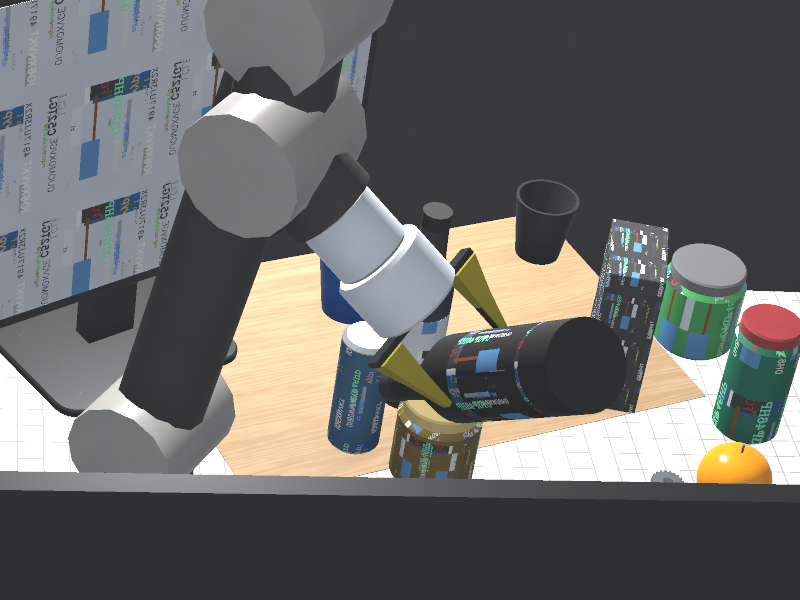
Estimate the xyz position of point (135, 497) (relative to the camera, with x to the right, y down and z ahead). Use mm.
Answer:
(-184, 138, 1651)

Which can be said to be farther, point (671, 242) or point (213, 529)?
point (671, 242)

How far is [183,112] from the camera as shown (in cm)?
234.4

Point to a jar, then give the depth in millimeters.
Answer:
[758, 374], 2425 millimeters

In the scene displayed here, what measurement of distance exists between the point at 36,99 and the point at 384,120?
758 millimetres

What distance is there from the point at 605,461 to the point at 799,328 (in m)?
0.241

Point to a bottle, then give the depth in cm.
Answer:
[523, 371], 184.3 cm

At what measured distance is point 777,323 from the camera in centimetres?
242.5

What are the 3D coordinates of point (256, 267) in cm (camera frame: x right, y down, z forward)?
(-12.2, -2.8, 201.9)

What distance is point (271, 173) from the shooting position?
1.822 meters

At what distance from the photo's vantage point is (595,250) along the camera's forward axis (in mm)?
3056

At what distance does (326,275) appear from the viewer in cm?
253.0

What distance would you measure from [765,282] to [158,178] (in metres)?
1.049

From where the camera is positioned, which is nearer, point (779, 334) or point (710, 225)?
point (779, 334)

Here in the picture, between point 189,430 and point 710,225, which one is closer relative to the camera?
point 189,430

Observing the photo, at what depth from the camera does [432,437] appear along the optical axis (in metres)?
2.298

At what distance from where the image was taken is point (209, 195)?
6.108ft

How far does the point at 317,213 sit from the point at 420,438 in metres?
0.490

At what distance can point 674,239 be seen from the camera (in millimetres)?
3062
